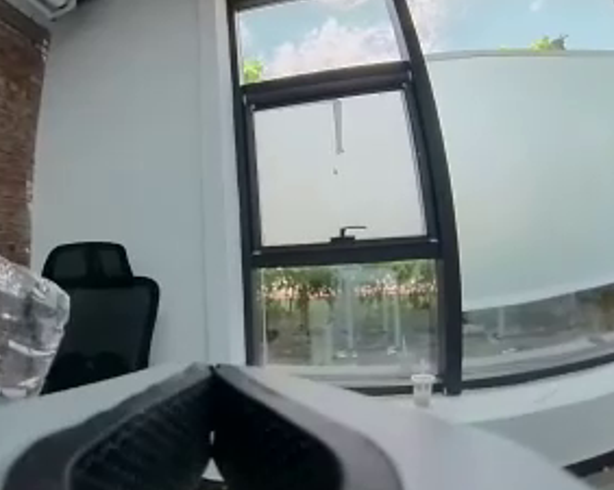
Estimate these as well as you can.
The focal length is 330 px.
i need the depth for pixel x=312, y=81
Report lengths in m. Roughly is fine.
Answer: 1.5 m.
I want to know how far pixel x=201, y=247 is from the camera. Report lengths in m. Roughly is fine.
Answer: 1.3 m.
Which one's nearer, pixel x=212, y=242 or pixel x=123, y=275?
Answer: Pixel x=123, y=275.
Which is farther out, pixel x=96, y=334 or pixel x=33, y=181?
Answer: Pixel x=33, y=181.
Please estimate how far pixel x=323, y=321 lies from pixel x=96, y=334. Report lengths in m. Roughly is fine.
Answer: 1.0 m.
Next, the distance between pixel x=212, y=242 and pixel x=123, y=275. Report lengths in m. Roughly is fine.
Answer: 0.4 m.
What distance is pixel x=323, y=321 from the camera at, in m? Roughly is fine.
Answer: 1.6 m.
